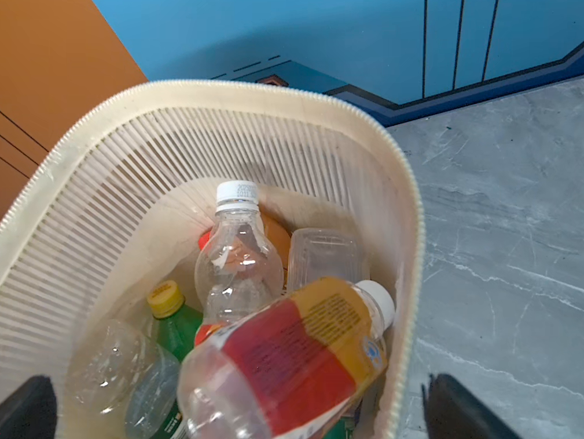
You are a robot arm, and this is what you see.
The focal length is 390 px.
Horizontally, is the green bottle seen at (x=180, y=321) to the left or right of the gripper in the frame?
Left.

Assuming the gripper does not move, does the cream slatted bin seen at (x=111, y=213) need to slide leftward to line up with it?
No.

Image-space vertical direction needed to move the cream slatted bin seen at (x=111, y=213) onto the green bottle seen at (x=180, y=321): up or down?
Down.

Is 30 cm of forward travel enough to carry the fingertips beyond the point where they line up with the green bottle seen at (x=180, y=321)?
Yes.

